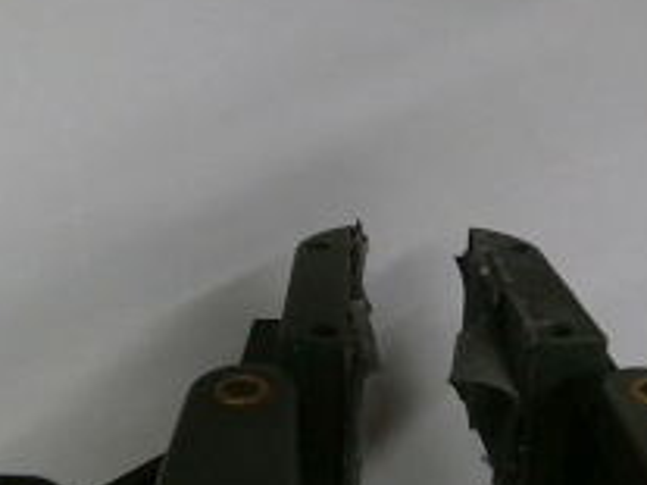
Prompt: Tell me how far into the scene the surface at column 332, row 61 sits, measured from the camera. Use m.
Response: approx. 0.16 m

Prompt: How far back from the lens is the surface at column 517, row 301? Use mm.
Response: approx. 82 mm

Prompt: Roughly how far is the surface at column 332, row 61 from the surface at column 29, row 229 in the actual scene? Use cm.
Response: approx. 7 cm

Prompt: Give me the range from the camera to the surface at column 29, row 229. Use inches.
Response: approx. 5 in

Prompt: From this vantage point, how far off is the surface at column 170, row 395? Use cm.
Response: approx. 12 cm

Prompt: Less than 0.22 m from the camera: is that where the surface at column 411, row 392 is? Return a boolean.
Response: true

